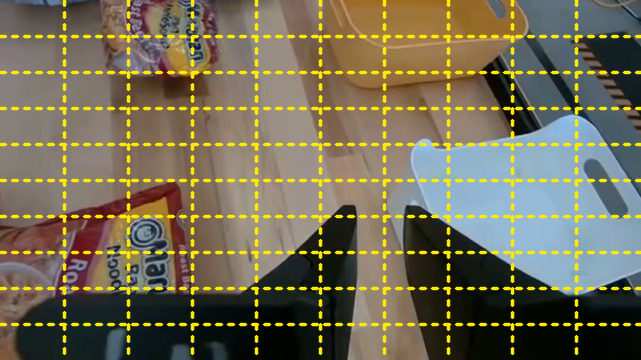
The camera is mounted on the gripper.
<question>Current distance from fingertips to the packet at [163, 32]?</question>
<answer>about 29.8 cm</answer>
